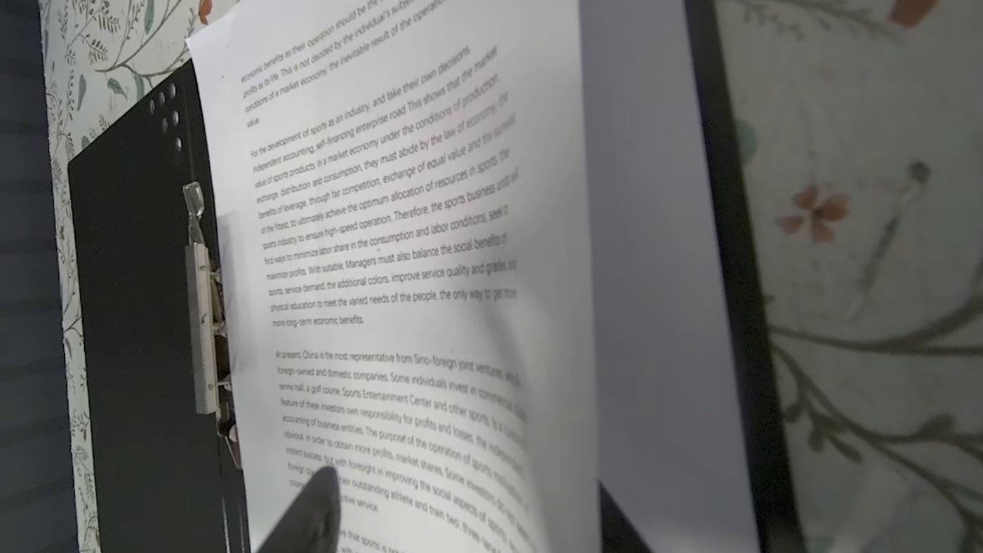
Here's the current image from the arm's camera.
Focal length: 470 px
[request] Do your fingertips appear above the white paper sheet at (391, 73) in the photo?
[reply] No.
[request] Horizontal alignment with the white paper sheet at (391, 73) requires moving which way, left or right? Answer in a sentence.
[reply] Compared with the jaws, the white paper sheet at (391, 73) is off to the left.
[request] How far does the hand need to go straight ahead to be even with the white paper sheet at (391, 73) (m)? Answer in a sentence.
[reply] The along-axis distance from the fingertips to the white paper sheet at (391, 73) works out to 0.102 meters.
